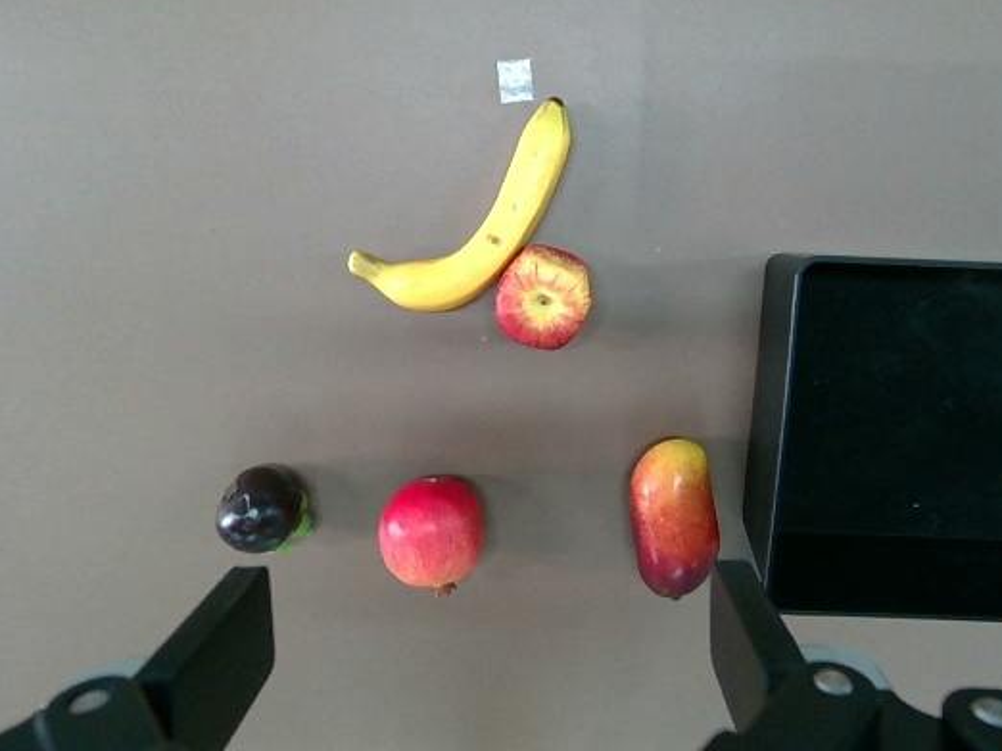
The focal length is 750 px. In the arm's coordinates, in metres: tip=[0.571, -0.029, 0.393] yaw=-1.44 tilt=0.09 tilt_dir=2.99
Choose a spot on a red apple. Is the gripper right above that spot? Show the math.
Red apple: pixel (542, 296)
Where the gripper would land: (541, 302)
Error right in the image ≈ 0.001 m
Error up in the image ≈ 0.004 m
Image right, in the arm's axes = (cos(yaw), sin(yaw)) = (cos(-1.44), sin(-1.44)) = (0.130, -0.991)
Image up, in the arm's axes = (-sin(yaw), cos(yaw)) = (0.991, 0.130)
Move = error right × image right + error up × image up = 0.001 × (0.130, -0.991) + 0.004 × (0.991, 0.130) = (0.004, 0.000) m
Goal = tip + move = (0.571, -0.029) + (0.004, 0.000) = (0.575, -0.029) m
Distance to move = √(0.004² + 0.000²) = 0.004 m
Lined up (within 0.02 m)? 0.004 < 0.02, so yes
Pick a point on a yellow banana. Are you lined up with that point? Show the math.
Yellow banana: pixel (482, 233)
Where the gripper would land: (541, 302)
Error right in the image ≈ -0.041 m
Error up in the image ≈ 0.045 m
Image right, in the arm's axes = (cos(yaw), sin(yaw)) = (cos(-1.44), sin(-1.44)) = (0.130, -0.991)
Image up, in the arm's axes = (-sin(yaw), cos(yaw)) = (0.991, 0.130)
Move = error right × image right + error up × image up = -0.041 × (0.130, -0.991) + 0.045 × (0.991, 0.130) = (0.039, 0.046) m
Goal = tip + move = (0.571, -0.029) + (0.039, 0.046) = (0.610, 0.017) m
Distance to move = √(0.039² + 0.046²) = 0.060 m
Lined up (within 0.02 m)? 0.060 ≥ 0.02, so no
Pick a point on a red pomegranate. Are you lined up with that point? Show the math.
Red pomegranate: pixel (432, 531)
Where the gripper would land: (541, 302)
Error right in the image ≈ -0.079 m
Error up in the image ≈ -0.163 m
Image right, in the arm's axes = (cos(yaw), sin(yaw)) = (cos(-1.44), sin(-1.44)) = (0.130, -0.991)
Image up, in the arm's axes = (-sin(yaw), cos(yaw)) = (0.991, 0.130)
Move = error right × image right + error up × image up = -0.079 × (0.130, -0.991) + (-0.163) × (0.991, 0.130) = (-0.172, 0.057) m
Goal = tip + move = (0.571, -0.029) + (-0.172, 0.057) = (0.399, 0.028) m
Distance to move = √((-0.172)² + 0.057²) = 0.181 m
Lined up (within 0.02 m)? 0.181 ≥ 0.02, so no
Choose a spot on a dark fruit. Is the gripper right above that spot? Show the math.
Dark fruit: pixel (263, 506)
Where the gripper would land: (541, 302)
Error right in the image ≈ -0.206 m
Error up in the image ≈ -0.151 m
Image right, in the arm's axes = (cos(yaw), sin(yaw)) = (cos(-1.44), sin(-1.44)) = (0.130, -0.991)
Image up, in the arm's axes = (-sin(yaw), cos(yaw)) = (0.991, 0.130)
Move = error right × image right + error up × image up = -0.206 × (0.130, -0.991) + (-0.151) × (0.991, 0.130) = (-0.176, 0.185) m
Goal = tip + move = (0.571, -0.029) + (-0.176, 0.185) = (0.395, 0.156) m
Distance to move = √((-0.176)² + 0.185²) = 0.255 m
Lined up (within 0.02 m)? 0.255 ≥ 0.02, so no
